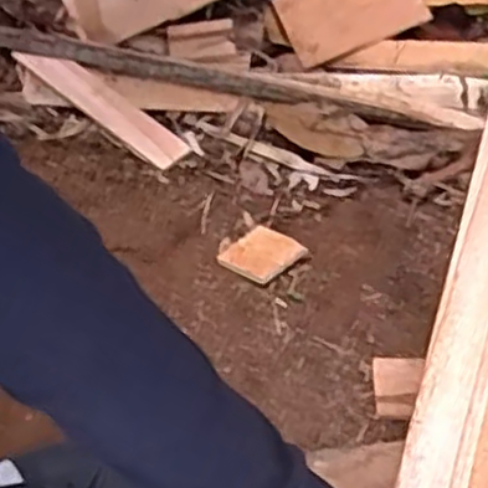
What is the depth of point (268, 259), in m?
0.735
